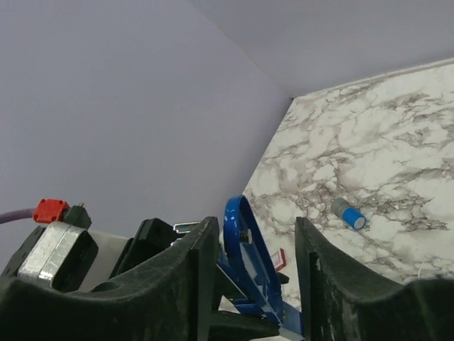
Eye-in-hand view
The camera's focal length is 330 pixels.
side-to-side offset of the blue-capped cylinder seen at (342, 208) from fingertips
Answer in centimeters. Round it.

right by 13

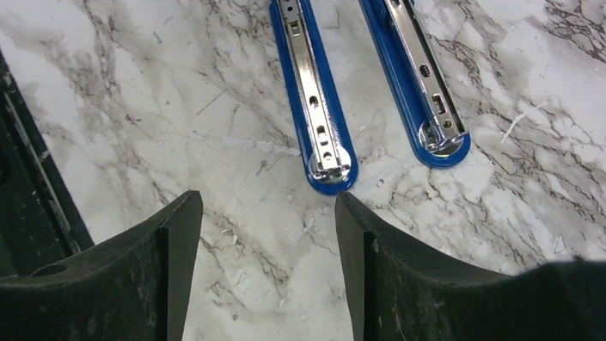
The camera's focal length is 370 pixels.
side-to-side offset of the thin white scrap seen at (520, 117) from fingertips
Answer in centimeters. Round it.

right by 16

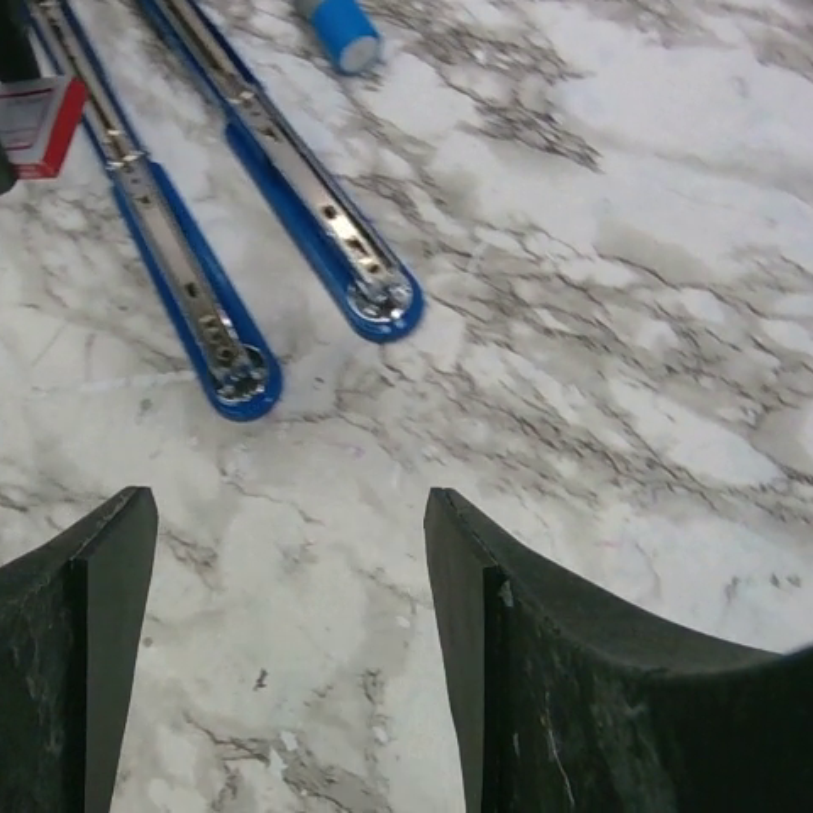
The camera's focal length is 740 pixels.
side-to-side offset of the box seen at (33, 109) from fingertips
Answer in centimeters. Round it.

left by 10

